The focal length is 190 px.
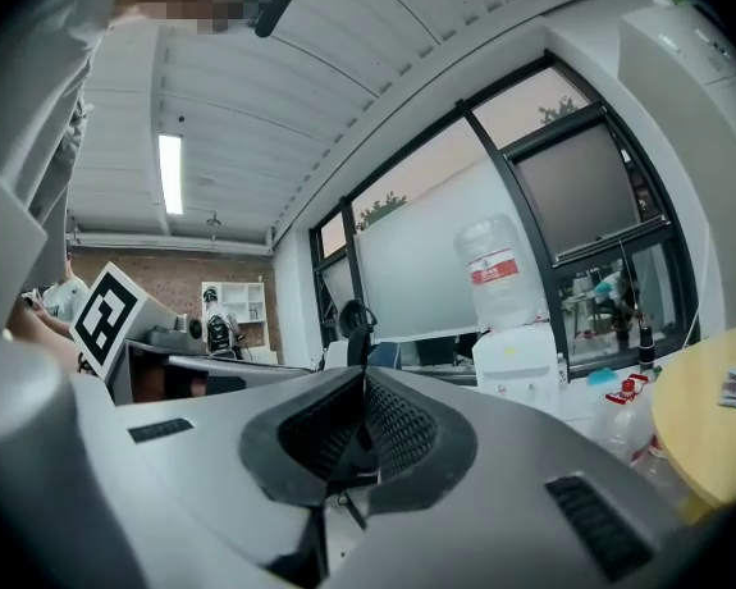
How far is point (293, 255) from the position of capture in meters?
2.720

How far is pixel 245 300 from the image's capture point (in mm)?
2844

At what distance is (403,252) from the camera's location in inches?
67.97

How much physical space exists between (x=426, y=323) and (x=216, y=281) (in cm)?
316.4

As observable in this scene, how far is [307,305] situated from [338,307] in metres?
0.464

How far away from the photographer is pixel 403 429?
7.7 cm

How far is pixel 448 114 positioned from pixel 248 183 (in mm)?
2314

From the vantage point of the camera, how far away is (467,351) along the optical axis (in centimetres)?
161.6

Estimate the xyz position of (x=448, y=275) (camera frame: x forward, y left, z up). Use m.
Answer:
(1.430, -0.630, 0.139)

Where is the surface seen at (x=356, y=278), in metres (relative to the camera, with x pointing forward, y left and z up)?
(2.161, 0.131, 0.180)

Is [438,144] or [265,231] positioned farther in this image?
[265,231]

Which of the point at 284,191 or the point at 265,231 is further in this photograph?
the point at 265,231

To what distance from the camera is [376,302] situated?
2.029m

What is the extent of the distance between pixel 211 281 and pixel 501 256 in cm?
360.6

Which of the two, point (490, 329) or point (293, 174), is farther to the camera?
point (293, 174)

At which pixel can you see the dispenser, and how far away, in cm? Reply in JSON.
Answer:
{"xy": [517, 361], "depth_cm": 55.2}

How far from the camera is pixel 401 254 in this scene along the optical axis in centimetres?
174.8

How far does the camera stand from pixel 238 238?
9.540 ft
